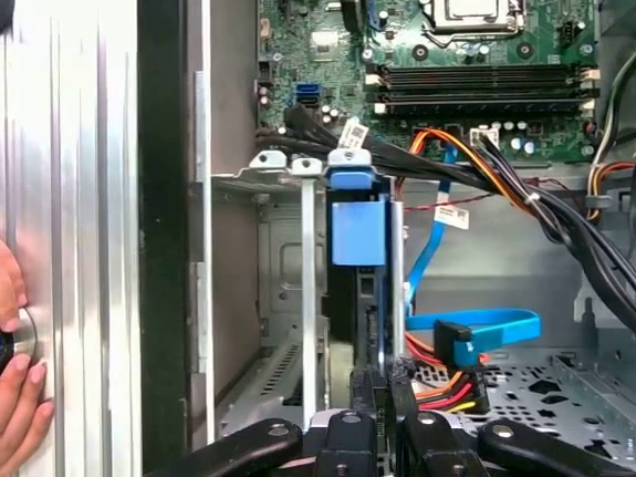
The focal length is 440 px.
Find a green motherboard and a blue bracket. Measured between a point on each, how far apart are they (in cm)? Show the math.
Green motherboard: pixel (308, 48), depth ≈ 32.2 cm
Blue bracket: pixel (498, 328), depth ≈ 19.3 cm
Gap across the image ≈ 19.9 cm
Depth gap = 32.2 - 19.3 = 12.9 cm
Total distance = √(gap across the image² + depth gap²) = √(19.9² + 12.9²) = 23.7 cm
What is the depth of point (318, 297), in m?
0.190
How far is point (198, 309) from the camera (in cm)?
17.5
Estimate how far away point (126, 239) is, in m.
0.352
